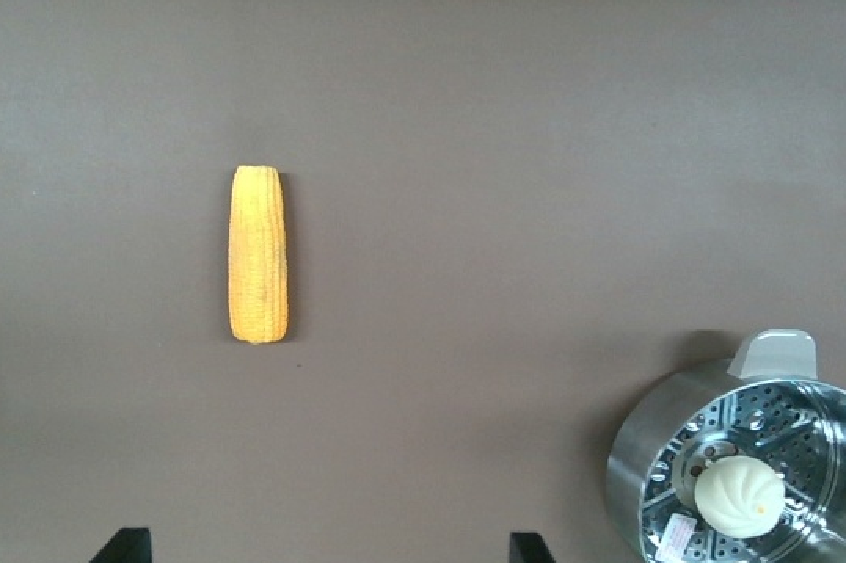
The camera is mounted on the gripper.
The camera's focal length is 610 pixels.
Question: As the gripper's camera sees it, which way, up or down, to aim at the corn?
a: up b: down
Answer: a

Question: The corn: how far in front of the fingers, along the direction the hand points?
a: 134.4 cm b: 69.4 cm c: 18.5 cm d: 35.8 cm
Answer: d

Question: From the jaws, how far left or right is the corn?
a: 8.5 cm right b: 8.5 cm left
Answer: b

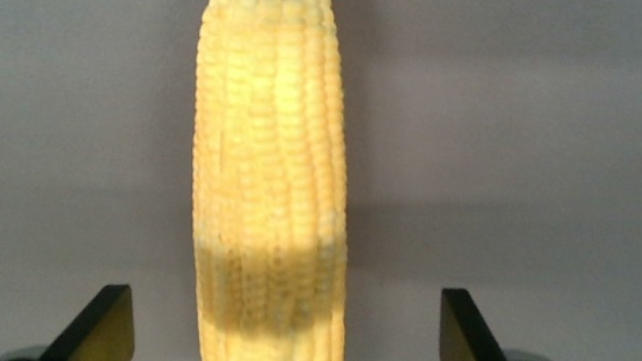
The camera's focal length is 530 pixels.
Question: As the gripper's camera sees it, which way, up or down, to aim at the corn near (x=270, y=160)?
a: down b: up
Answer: b

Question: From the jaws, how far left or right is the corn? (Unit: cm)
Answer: 0.4 cm left

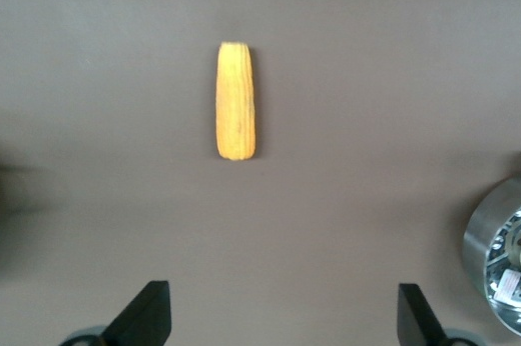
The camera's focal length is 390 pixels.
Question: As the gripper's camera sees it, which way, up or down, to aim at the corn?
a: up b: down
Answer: a

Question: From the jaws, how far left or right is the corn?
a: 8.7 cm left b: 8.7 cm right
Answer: a

